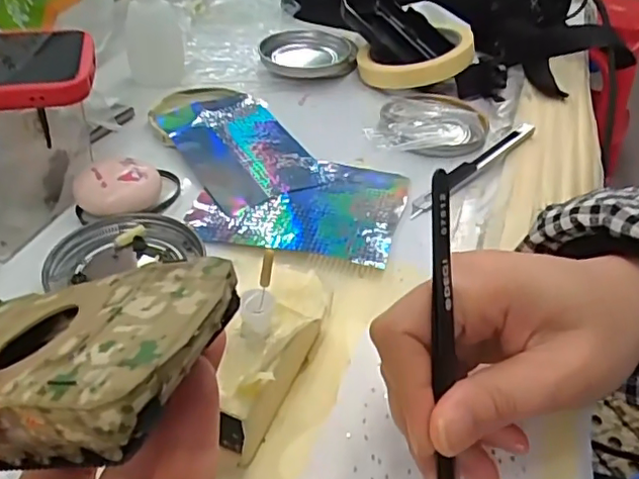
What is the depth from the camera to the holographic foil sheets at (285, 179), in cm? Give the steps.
Opposite edges: (165, 142), (408, 179)
True span parallel to the image plane: about 16.1 cm
Span in pixels = sqrt((408 - 165)^2 + (179 - 142)^2) = 246 px
Focal length: about 590 px
Depth = focal length * true span / span in pixels = 590 * 16.1 / 246 = 38.6 cm
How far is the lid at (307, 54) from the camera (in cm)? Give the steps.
Opposite edges: (258, 51), (357, 51)
True span parallel to the image plane: about 8.7 cm
Span in pixels = 357 - 258 = 99 px
Depth = focal length * true span / span in pixels = 590 * 8.7 / 99 = 51.8 cm
